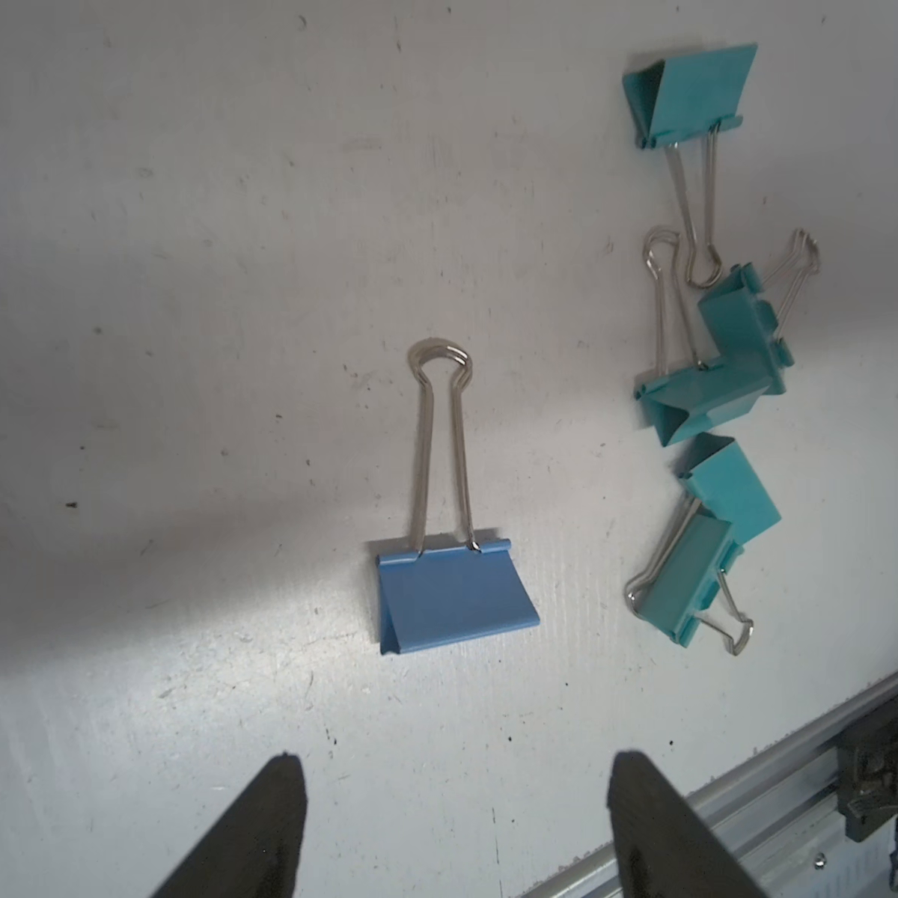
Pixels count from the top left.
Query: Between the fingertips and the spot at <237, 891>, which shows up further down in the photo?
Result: the spot at <237, 891>
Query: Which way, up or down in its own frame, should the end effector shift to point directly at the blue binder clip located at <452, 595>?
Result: down
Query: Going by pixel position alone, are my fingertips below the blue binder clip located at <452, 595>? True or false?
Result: true
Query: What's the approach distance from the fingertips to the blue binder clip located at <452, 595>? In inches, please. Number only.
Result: 3.0
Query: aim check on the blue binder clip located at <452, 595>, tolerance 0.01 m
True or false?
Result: false
